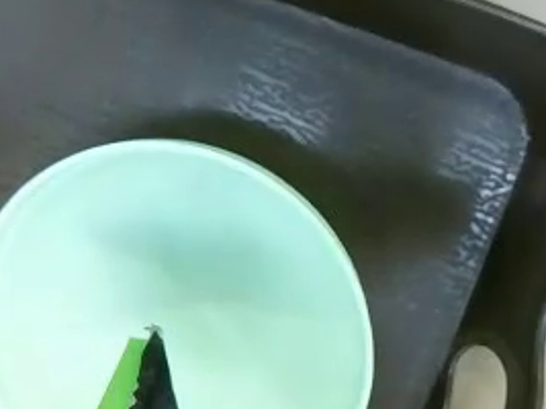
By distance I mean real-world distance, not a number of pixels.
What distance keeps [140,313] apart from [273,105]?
82 millimetres

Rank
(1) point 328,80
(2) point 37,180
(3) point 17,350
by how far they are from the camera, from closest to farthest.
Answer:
(2) point 37,180 < (3) point 17,350 < (1) point 328,80

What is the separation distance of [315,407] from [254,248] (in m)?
0.054

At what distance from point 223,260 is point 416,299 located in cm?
6.5

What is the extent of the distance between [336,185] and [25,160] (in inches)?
4.22

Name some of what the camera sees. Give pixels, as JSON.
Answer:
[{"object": "mint bowl", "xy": [170, 322]}]

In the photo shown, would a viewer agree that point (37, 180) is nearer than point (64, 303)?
Yes

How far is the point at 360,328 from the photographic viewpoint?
19.1 cm

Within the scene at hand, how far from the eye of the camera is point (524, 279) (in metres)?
0.222

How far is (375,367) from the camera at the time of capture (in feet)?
0.813

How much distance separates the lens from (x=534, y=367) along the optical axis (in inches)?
8.47

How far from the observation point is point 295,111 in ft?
0.770

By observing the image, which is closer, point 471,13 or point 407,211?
point 471,13

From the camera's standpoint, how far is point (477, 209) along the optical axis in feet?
0.770

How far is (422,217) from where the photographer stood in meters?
0.237

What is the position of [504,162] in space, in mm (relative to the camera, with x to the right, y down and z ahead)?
(74, -13, 231)

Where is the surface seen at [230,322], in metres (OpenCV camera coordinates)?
(-0.014, 0.039, 0.243)

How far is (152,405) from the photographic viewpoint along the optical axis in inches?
4.98
